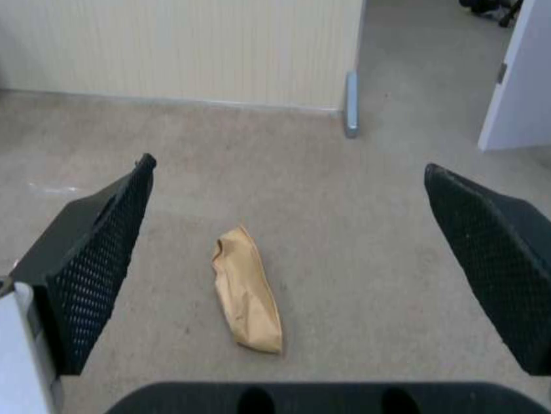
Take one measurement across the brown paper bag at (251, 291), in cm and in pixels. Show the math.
Physical size ≈ 8.0 cm
Edge pixels: (221, 302), (269, 286)
Size in pixels = √((269 − 221)² + (302 − 286)²) = 51 px
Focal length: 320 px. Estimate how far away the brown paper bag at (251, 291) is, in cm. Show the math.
Depth = focal length × physical size / size in pixels = 320 × 8.0 / 51 = 50.2 cm
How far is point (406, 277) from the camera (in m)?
0.615
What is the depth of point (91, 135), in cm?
94.5
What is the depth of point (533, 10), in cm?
79.7
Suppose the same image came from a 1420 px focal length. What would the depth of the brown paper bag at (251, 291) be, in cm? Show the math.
Depth = focal length × physical size / size in pixels = 1420 × 8.0 / 51 = 222.7 cm
